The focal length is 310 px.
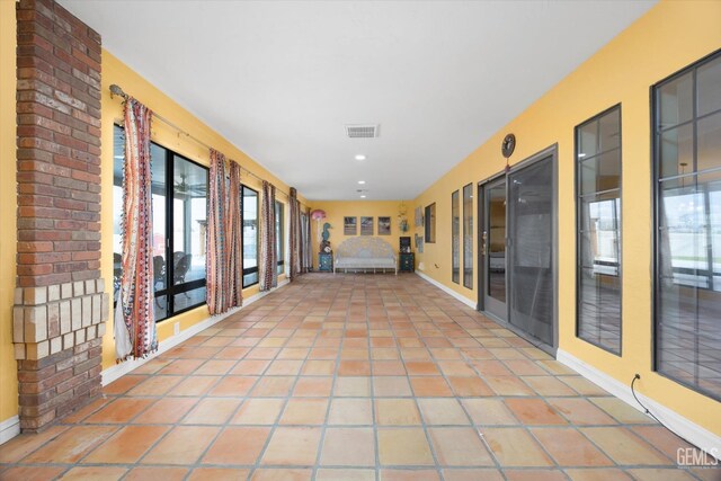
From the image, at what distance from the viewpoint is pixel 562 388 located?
2.38 meters

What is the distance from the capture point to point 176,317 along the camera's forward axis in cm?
344

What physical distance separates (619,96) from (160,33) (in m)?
3.37

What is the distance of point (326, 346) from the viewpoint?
3301 millimetres

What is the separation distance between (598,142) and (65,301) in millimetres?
4045

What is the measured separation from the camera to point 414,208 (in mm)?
11078

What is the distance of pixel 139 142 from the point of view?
2682 mm

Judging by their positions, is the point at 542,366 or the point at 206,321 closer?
the point at 542,366

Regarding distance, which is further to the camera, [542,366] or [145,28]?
[542,366]

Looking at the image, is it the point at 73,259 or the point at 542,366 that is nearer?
the point at 73,259

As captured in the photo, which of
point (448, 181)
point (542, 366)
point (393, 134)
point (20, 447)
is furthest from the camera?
point (448, 181)

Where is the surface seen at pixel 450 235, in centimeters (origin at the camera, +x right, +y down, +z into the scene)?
(192, -10, 658)

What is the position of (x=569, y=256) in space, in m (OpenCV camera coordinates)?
(1.90, 0.14, 2.79)

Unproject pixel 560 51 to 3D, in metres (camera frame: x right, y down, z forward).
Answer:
(1.57, -1.49, 2.41)

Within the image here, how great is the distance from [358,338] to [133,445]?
7.28 ft

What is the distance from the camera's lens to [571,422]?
193 centimetres

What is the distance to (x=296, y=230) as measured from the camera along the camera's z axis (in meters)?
8.57

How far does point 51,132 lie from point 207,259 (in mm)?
2256

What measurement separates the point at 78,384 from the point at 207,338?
60.3 inches

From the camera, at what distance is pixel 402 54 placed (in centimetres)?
245

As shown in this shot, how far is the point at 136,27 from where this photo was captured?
2.17 metres

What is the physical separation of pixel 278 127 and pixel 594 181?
11.5ft

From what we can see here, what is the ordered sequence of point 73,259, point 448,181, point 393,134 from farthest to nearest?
point 448,181 > point 393,134 > point 73,259
